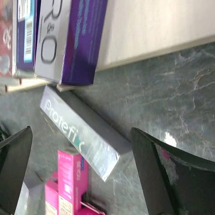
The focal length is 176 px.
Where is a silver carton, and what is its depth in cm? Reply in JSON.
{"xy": [80, 130], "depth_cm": 23.3}
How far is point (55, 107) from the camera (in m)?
0.27
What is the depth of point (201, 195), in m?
0.06
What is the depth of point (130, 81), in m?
0.22
